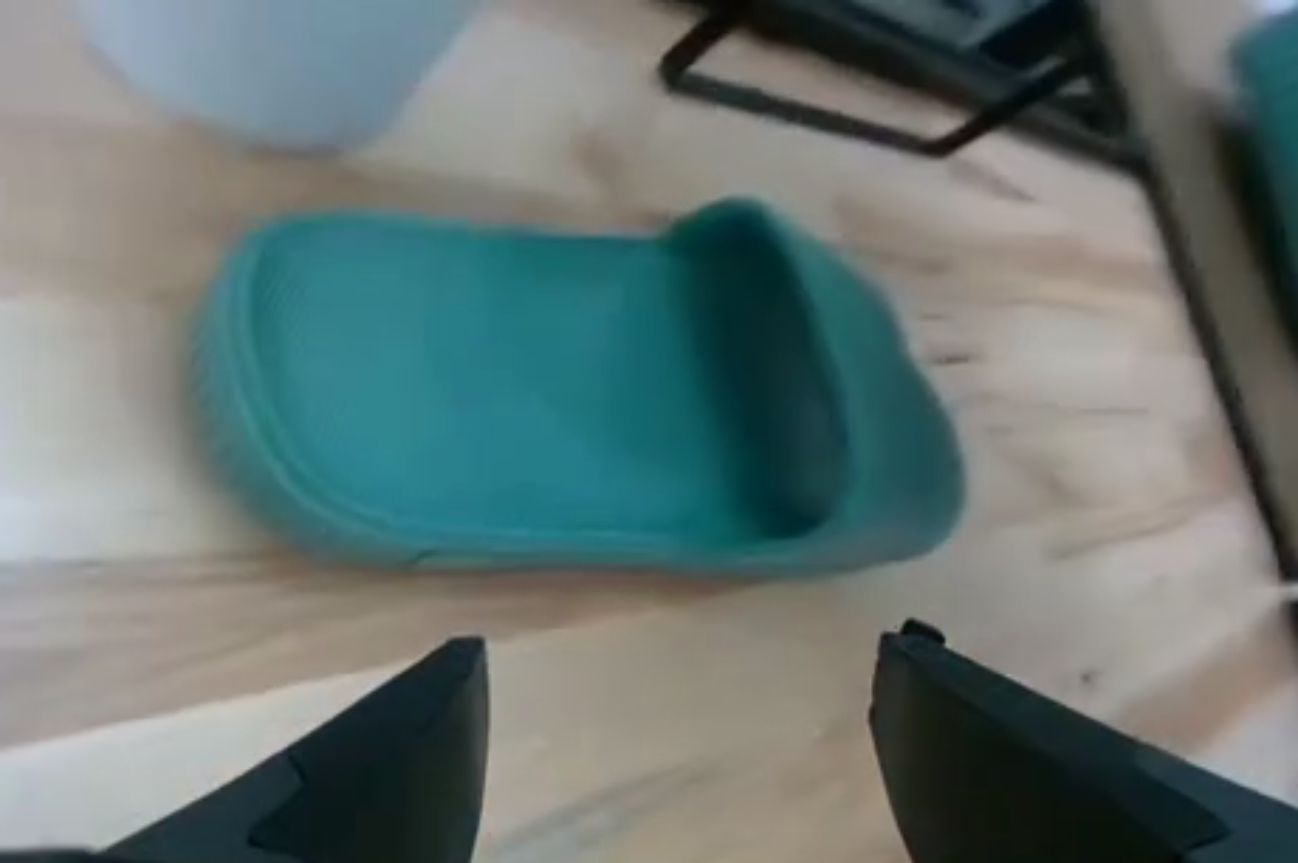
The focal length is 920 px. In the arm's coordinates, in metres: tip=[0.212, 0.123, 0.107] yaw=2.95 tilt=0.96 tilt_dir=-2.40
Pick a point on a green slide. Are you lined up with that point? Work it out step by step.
Green slide: at (503, 396)
Going straight down, the gripper lands at: (285, 758)
Offset right in the image ≈ 0.036 m
Offset up in the image ≈ 0.087 m
Image right, in the arm's axes = (cos(yaw), sin(yaw)) = (cos(2.95), sin(2.95)) = (-0.982, 0.190)
Image up, in the arm's axes = (-sin(yaw), cos(yaw)) = (-0.190, -0.982)
Move = offset right × image right + offset up × image up = 0.036 × (-0.982, 0.190) + 0.087 × (-0.190, -0.982) = (-0.052, -0.079) m
New position = tip + move = (0.212, 0.123) + (-0.052, -0.079) = (0.160, 0.044) m
Length of the move = √((-0.052)² + (-0.079)²) = 0.095 m
Lined up (within 0.02 m)? 0.095 ≥ 0.02, so no
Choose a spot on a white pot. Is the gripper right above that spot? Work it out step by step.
White pot: at (289, 69)
Going straight down, the gripper lands at: (285, 758)
Offset right in the image ≈ -0.031 m
Offset up in the image ≈ 0.144 m
Image right, in the arm's axes = (cos(yaw), sin(yaw)) = (cos(2.95), sin(2.95)) = (-0.982, 0.190)
Image up, in the arm's axes = (-sin(yaw), cos(yaw)) = (-0.190, -0.982)
Move = offset right × image right + offset up × image up = -0.031 × (-0.982, 0.190) + 0.144 × (-0.190, -0.982) = (0.003, -0.147) m
New position = tip + move = (0.212, 0.123) + (0.003, -0.147) = (0.215, -0.024) m
Length of the move = √(0.003² + (-0.147)²) = 0.147 m
Lined up (within 0.02 m)? 0.147 ≥ 0.02, so no
